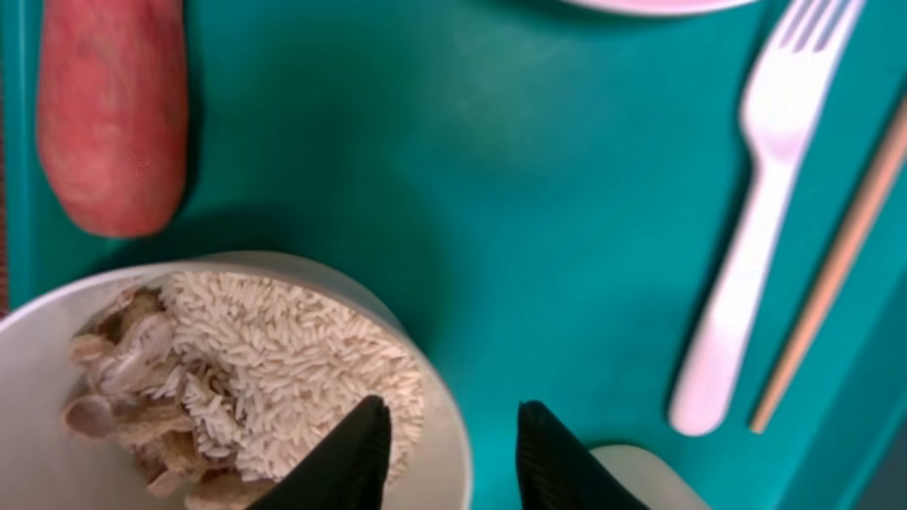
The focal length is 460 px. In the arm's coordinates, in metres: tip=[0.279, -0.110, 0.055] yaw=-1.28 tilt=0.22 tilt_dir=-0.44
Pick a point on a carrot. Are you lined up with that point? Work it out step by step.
Carrot: at (115, 114)
Going straight down, the gripper lands at: (425, 307)
Gap right in the picture ≈ -0.070 m
Gap up in the picture ≈ 0.060 m
Picture right, in the arm's axes = (cos(yaw), sin(yaw)) = (cos(-1.28), sin(-1.28)) = (0.287, -0.958)
Picture up, in the arm's axes = (-sin(yaw), cos(yaw)) = (0.958, 0.287)
Move = gap right * picture right + gap up * picture up = -0.070 * (0.287, -0.958) + 0.060 * (0.958, 0.287) = (0.037, 0.084) m
Goal = tip + move = (0.279, -0.110) + (0.037, 0.084) = (0.316, -0.026) m
Distance to move = sqrt(0.037^2 + 0.084^2) = 0.092 m
Lined up (within 0.02 m)? 0.092 >= 0.02, so no
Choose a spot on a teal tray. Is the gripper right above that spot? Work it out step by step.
Teal tray: at (468, 170)
Going straight down, the gripper lands at: (425, 307)
Gap right in the picture ≈ 0.013 m
Gap up in the picture ≈ 0.044 m
Picture right, in the arm's axes = (cos(yaw), sin(yaw)) = (cos(-1.28), sin(-1.28)) = (0.287, -0.958)
Picture up, in the arm's axes = (-sin(yaw), cos(yaw)) = (0.958, 0.287)
Move = gap right * picture right + gap up * picture up = 0.013 * (0.287, -0.958) + 0.044 * (0.958, 0.287) = (0.046, 0.000) m
Goal = tip + move = (0.279, -0.110) + (0.046, 0.000) = (0.325, -0.110) m
Distance to move = sqrt(0.046^2 + 0.000^2) = 0.046 m
Lined up (within 0.02 m)? 0.046 >= 0.02, so no
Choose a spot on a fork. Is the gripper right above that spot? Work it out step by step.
Fork: at (751, 213)
Going straight down, the gripper lands at: (425, 307)
Gap right in the picture ≈ 0.103 m
Gap up in the picture ≈ 0.032 m
Picture right, in the arm's axes = (cos(yaw), sin(yaw)) = (cos(-1.28), sin(-1.28)) = (0.287, -0.958)
Picture up, in the arm's axes = (-sin(yaw), cos(yaw)) = (0.958, 0.287)
Move = gap right * picture right + gap up * picture up = 0.103 * (0.287, -0.958) + 0.032 * (0.958, 0.287) = (0.060, -0.089) m
Goal = tip + move = (0.279, -0.110) + (0.060, -0.089) = (0.339, -0.199) m
Distance to move = sqrt(0.060^2 + (-0.089)^2) = 0.107 m
Lined up (within 0.02 m)? 0.107 >= 0.02, so no
